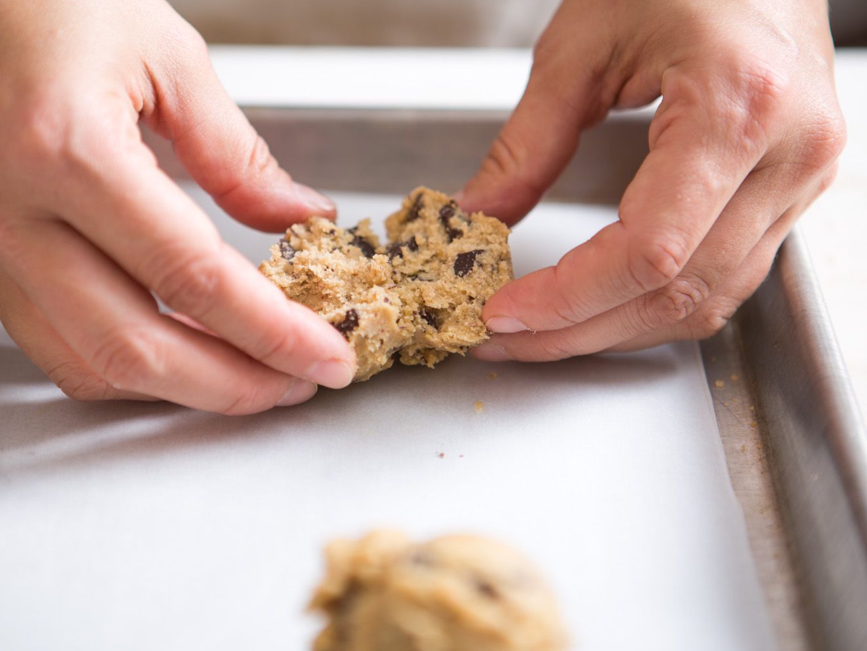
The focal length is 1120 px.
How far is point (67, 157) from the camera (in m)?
0.244
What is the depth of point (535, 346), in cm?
29.4
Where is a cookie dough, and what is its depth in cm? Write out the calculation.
Pixel: (398, 279)
Edges: (264, 274), (512, 276)
Span in the image = √((512 − 264)² + (276 − 274)²) = 248 px
True span ≈ 6.5 cm
Depth = focal length × true span / span in the image = 1120 × 6.5 / 248 = 29.4 cm
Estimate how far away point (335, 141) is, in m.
0.387
